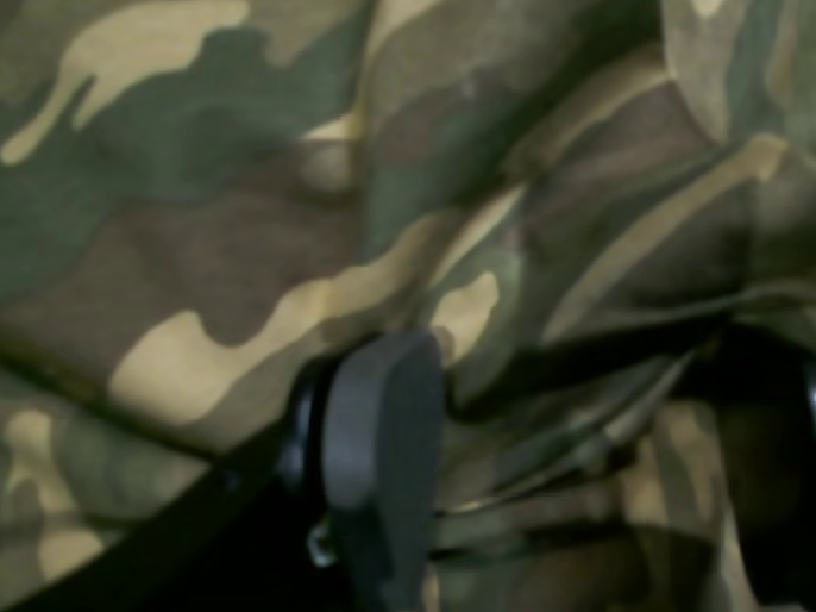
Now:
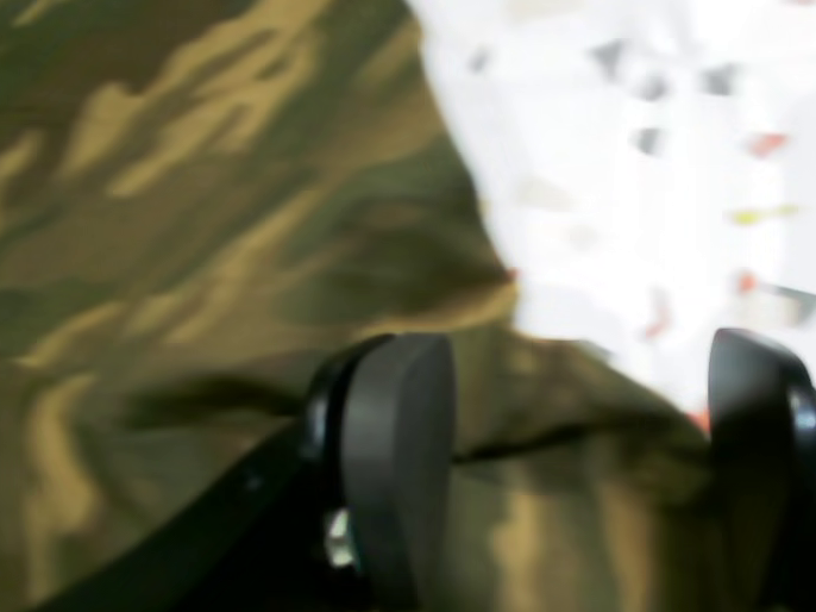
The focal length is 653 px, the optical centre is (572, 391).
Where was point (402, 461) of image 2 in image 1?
on the gripper
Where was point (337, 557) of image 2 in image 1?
on the gripper
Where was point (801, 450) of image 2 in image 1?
on the gripper
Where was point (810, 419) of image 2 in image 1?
on the gripper
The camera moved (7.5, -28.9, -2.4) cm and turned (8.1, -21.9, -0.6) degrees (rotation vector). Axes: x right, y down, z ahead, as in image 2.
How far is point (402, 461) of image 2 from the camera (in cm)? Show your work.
Same point in image 1: it moves with the camera, so can't triangulate
Depth ≈ 8.4 cm
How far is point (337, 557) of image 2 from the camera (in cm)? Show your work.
Same point in image 1: it moves with the camera, so can't triangulate
Depth ≈ 8.5 cm
